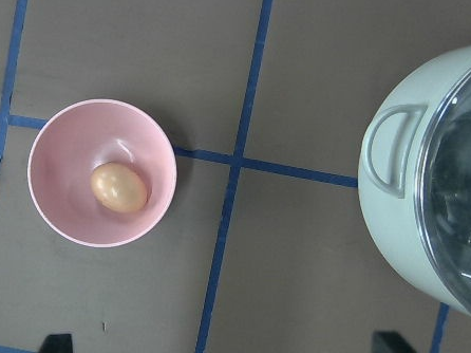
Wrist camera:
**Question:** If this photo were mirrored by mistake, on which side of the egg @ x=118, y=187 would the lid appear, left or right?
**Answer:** left

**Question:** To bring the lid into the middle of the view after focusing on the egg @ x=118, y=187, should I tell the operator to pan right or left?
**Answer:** right

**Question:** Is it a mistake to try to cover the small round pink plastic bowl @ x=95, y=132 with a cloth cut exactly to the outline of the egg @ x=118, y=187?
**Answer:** yes

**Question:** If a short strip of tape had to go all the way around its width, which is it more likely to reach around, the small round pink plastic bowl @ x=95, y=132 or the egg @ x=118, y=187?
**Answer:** the egg

